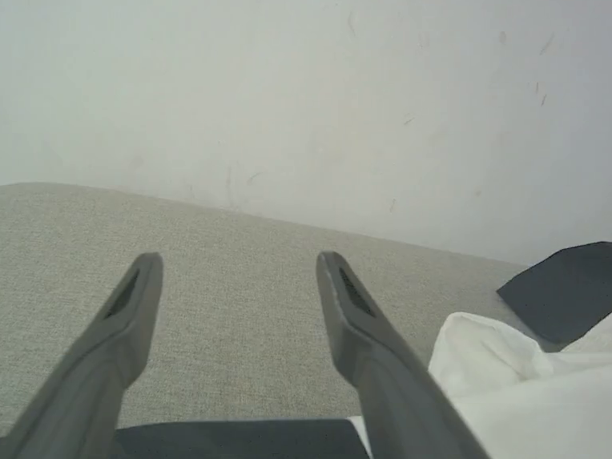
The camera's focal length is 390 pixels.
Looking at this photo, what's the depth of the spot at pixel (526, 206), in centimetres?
Depth: 69.4 cm.
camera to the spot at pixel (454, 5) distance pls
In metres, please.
It's roughly 0.517 m from the lens.
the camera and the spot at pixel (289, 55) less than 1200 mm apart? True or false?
true
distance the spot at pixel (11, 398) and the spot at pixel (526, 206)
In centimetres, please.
It comes to 72.8 cm.
